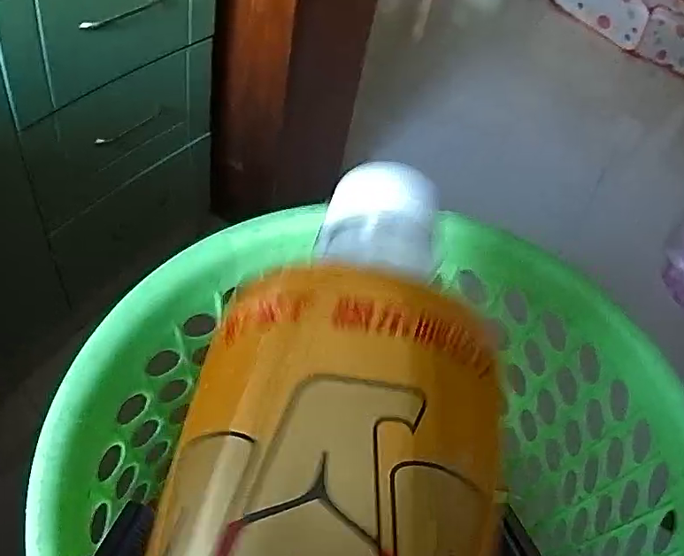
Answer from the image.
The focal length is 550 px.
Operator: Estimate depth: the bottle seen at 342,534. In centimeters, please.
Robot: Approx. 7.5 cm
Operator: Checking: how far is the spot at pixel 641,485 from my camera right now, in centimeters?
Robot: Approx. 21.8 cm
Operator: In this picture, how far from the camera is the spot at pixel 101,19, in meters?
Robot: Approx. 0.654 m
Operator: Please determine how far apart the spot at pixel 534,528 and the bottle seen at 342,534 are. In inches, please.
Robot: Approx. 10.3 in
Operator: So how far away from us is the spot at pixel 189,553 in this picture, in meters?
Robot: Approx. 0.075 m
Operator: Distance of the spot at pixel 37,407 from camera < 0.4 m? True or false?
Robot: False
